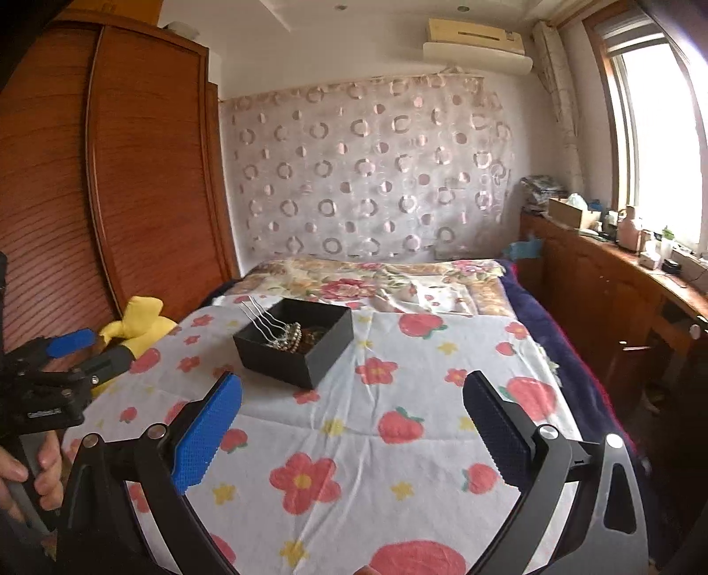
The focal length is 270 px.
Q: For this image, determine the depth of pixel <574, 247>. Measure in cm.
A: Maybe 118.7 cm.
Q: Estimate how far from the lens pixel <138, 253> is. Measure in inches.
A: The depth is 30.9 in.
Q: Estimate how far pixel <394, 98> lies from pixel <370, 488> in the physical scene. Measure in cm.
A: Somewhere around 224.1 cm.
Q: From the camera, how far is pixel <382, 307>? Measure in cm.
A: Pixel <382, 307> sits about 105.1 cm away.
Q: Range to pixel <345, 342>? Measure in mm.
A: Somewhere near 399 mm.
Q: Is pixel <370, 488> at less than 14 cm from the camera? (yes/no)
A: no
